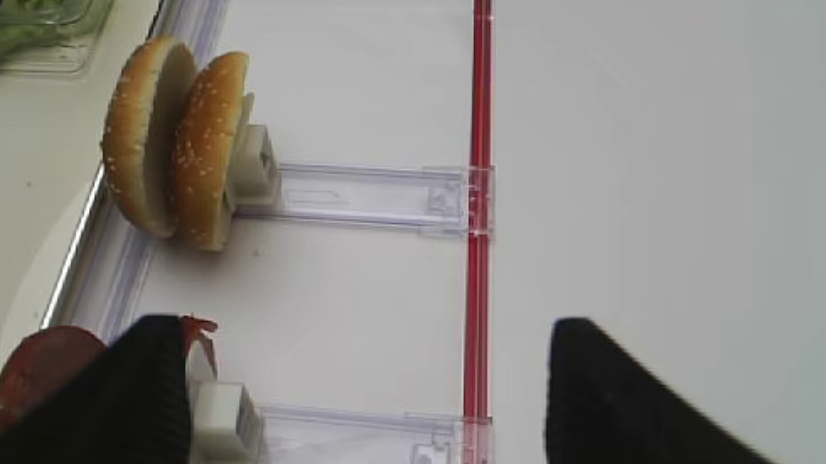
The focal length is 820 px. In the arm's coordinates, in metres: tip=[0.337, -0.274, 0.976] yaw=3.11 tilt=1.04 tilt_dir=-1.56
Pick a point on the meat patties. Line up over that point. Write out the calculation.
Meat patties: pixel (53, 370)
Where the gripper would land: below the picture
Error right in the picture ≈ -0.129 m
Error up in the picture ≈ 0.079 m
Picture right, in the arm's axes = (cos(yaw), sin(yaw)) = (cos(3.11), sin(3.11)) = (-1.000, 0.032)
Picture up, in the arm's axes = (-sin(yaw), cos(yaw)) = (-0.032, -1.000)
Move = error right × picture right + error up × picture up = -0.129 × (-1.000, 0.032) + 0.079 × (-0.032, -1.000) = (0.126, -0.083) m
New position = tip + move = (0.337, -0.274) + (0.126, -0.083) = (0.463, -0.357) m
Distance to move = √(0.126² + (-0.083)²) = 0.151 m
Lined up before the move (within 0.02 m)? 0.151 ≥ 0.02, so no
